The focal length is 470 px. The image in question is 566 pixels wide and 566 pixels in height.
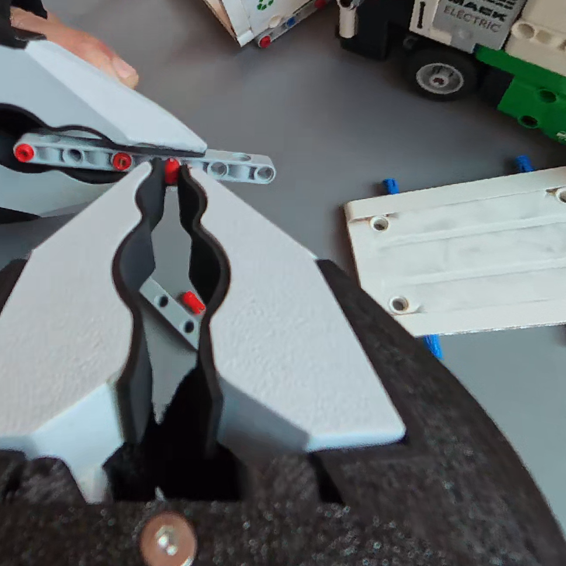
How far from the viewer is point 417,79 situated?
20.8cm

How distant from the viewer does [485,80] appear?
0.630ft

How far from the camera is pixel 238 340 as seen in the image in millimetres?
80

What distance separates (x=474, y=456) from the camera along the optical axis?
0.073 m

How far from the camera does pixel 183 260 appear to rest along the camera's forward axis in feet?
0.689

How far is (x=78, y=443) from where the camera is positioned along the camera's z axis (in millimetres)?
66

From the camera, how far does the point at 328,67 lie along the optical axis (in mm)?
227

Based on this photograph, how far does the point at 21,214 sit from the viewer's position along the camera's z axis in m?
0.159

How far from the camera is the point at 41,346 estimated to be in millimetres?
71
